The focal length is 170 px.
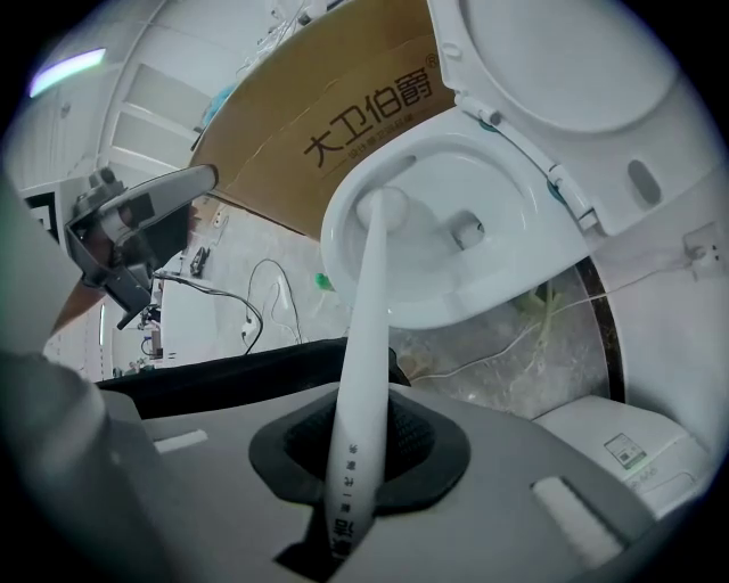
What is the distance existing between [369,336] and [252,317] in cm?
128.6

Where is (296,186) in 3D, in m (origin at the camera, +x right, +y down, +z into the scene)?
(-0.181, -0.298, 0.406)

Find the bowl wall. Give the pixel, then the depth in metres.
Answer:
(502, 245), 0.283 metres

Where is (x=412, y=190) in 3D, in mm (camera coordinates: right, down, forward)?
(113, -242, 352)

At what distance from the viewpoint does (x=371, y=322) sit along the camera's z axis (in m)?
0.106

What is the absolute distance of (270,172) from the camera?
338mm

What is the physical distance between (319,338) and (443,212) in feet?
2.377

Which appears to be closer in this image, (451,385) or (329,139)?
(329,139)

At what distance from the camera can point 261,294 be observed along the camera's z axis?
1.083 m

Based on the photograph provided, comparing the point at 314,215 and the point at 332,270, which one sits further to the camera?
the point at 314,215

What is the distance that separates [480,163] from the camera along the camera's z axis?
24.7 centimetres

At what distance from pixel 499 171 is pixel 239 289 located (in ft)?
5.402

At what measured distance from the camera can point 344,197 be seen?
31.9cm

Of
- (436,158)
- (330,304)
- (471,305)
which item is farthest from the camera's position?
(330,304)

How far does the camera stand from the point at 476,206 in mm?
329

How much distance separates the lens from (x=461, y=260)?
1.200 feet

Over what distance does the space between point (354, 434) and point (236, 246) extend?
1.866 meters

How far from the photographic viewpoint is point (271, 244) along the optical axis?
1.087 m
